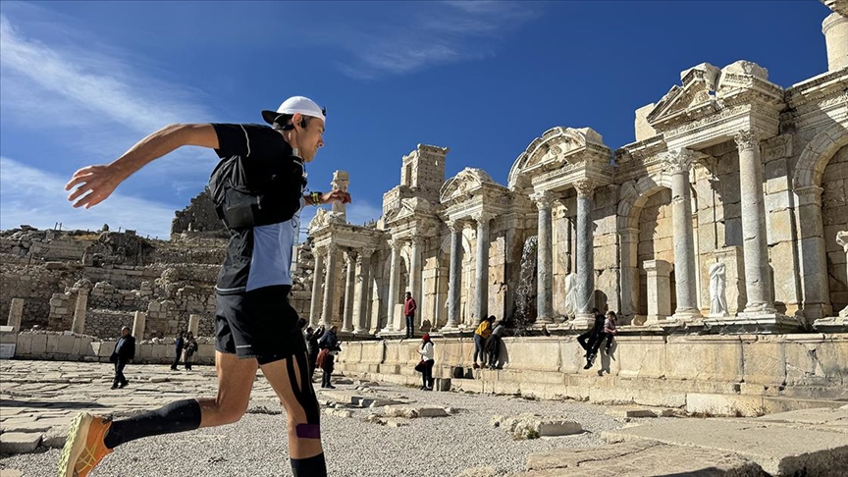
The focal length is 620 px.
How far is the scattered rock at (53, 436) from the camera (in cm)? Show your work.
Opposite edges: (42, 437), (67, 436)
Physical size ≈ 21.8 cm
Size in pixels = √((67 - 42)² + (437 - 436)²) = 25 px
Distance = focal length × physical size / size in pixels = 620 × 21.8 / 25 = 540.6 cm
